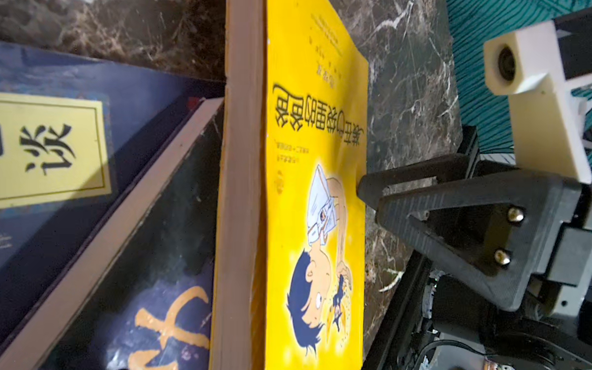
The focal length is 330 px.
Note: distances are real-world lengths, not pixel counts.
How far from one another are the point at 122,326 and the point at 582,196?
0.659 feet

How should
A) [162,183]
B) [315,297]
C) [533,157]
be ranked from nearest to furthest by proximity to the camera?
[162,183] < [315,297] < [533,157]

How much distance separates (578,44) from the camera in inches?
6.92

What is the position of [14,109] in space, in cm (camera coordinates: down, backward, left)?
(-2.0, -9.2, 8.0)

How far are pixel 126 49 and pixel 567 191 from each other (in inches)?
7.94

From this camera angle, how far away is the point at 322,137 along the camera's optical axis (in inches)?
7.20

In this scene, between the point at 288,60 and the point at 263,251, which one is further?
the point at 288,60

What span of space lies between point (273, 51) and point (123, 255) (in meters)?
0.09

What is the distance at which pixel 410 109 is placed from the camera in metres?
0.36

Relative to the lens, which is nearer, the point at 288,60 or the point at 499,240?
the point at 288,60

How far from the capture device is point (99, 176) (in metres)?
0.11

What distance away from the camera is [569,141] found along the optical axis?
0.583ft

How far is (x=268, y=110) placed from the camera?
128mm

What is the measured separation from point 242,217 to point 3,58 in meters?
0.08

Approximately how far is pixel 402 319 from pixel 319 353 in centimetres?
22.2

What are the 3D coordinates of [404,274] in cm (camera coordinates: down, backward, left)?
(9.6, -37.9, -12.3)

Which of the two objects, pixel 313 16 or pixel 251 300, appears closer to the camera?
pixel 251 300

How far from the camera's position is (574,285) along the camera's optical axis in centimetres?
16.5

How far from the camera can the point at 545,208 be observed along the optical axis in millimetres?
158

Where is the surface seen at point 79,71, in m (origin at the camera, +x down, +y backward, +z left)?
(-0.033, -0.105, 0.069)

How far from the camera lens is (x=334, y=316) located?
0.614 ft

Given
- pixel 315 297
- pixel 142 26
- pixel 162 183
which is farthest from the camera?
pixel 315 297

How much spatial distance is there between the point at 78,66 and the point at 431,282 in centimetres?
38.5
